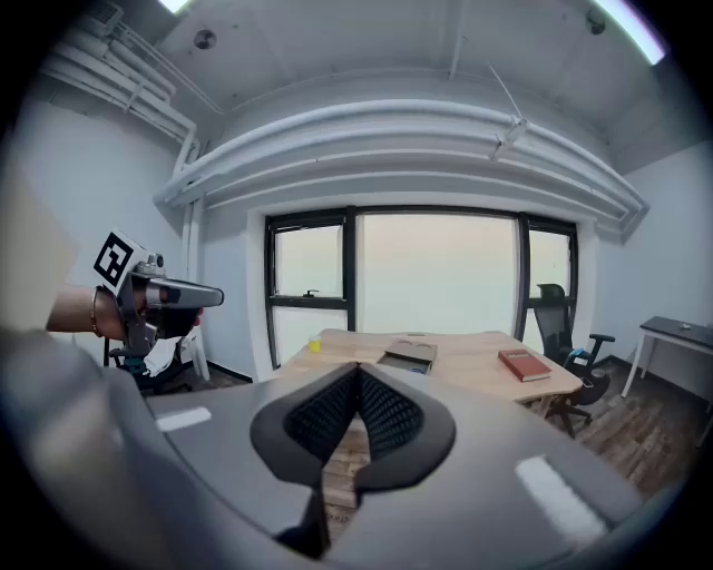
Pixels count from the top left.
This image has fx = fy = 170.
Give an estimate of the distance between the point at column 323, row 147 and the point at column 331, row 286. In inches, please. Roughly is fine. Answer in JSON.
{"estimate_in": 46}
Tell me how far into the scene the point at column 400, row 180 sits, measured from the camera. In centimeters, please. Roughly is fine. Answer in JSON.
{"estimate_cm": 113}
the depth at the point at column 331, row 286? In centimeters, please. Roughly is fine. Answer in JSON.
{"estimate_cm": 162}
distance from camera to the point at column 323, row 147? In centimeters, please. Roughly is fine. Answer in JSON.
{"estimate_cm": 93}
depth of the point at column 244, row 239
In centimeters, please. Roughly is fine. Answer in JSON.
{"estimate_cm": 138}
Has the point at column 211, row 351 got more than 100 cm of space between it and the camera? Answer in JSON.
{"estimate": true}
